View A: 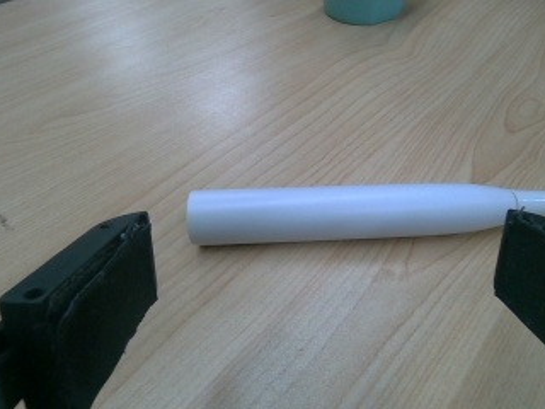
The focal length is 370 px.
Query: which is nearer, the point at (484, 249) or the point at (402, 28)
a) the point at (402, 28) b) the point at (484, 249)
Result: b)
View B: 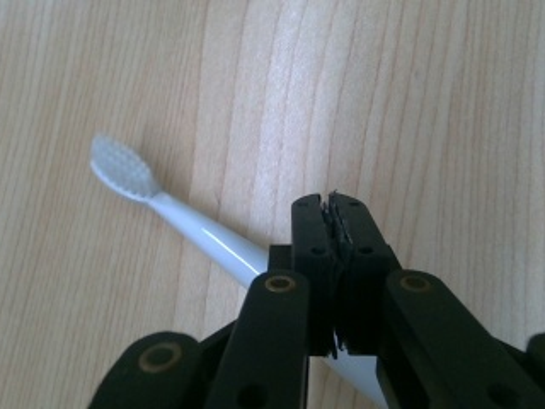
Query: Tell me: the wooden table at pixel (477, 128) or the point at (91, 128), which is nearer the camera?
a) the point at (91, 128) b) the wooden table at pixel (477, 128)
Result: b)
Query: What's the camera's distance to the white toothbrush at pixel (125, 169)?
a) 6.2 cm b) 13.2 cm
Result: b)
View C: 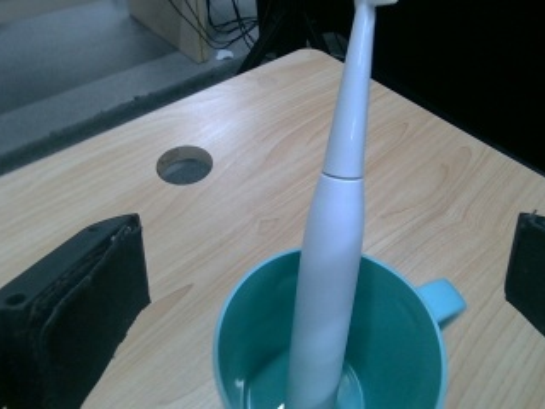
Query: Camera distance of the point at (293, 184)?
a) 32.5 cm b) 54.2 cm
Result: a)
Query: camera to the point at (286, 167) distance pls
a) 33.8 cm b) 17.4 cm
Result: a)
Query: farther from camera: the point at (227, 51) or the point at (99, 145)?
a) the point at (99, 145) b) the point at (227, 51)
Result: b)
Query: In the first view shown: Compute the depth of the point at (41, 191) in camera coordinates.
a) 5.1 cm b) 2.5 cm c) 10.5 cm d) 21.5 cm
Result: d)
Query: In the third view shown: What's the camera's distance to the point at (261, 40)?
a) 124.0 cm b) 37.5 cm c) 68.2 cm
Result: a)
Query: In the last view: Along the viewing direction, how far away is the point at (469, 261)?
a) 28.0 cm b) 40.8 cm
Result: a)
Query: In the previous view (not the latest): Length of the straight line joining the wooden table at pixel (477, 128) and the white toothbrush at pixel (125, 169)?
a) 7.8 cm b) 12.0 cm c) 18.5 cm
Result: b)
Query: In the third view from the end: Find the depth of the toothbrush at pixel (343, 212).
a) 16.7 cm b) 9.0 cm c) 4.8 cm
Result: a)
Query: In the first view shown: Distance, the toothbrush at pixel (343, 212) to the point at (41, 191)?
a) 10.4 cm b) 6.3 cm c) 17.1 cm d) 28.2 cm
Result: c)
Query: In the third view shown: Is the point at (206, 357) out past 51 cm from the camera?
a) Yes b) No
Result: b)
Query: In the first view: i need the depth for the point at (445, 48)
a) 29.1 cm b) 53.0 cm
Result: a)
